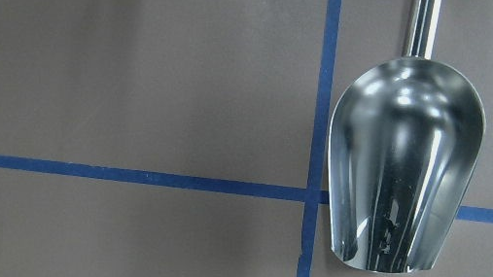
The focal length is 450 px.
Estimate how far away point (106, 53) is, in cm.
35.6
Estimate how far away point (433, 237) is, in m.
0.304
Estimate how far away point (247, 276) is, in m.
0.338
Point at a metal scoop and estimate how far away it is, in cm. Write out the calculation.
Position in the image: (407, 170)
Opposite edges: (342, 94), (484, 131)
Size in pixels = sqrt((484 - 342)**2 + (131 - 94)**2) = 147 px
Actual size ~ 9.3 cm
Distance = focal length * actual size / size in pixels = 450 * 9.3 / 147 = 28.5 cm
